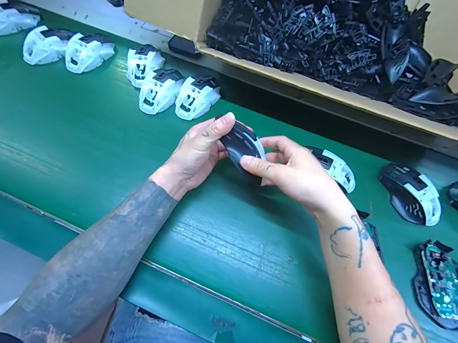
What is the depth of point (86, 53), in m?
0.458
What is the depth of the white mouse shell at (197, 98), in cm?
44.1
